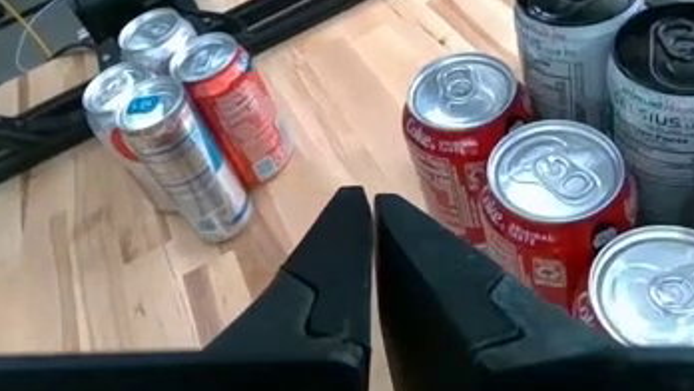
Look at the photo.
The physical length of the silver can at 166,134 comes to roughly 0.138 m.
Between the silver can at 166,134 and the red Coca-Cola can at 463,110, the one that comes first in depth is the red Coca-Cola can.
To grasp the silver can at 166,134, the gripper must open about 0.051 m.
